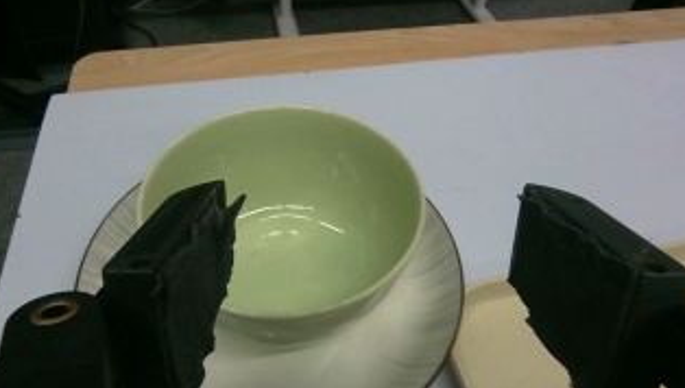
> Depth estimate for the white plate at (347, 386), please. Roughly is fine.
Roughly 21 centimeters
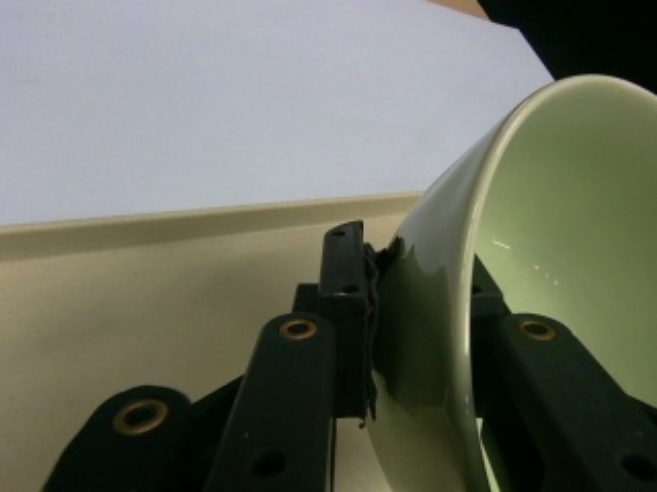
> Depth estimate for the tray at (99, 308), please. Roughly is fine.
Roughly 16 centimeters
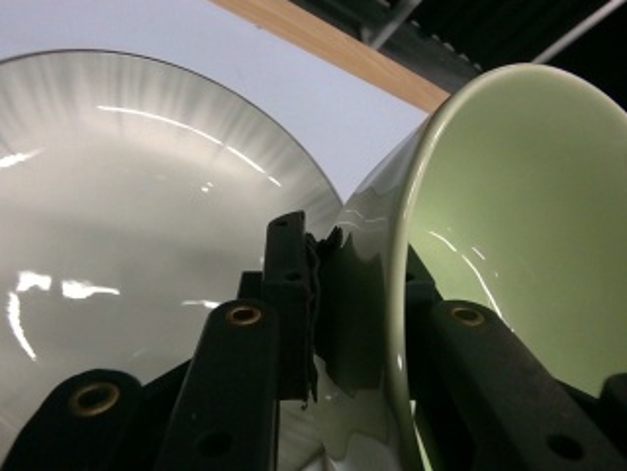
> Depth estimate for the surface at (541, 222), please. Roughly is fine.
Roughly 18 centimeters
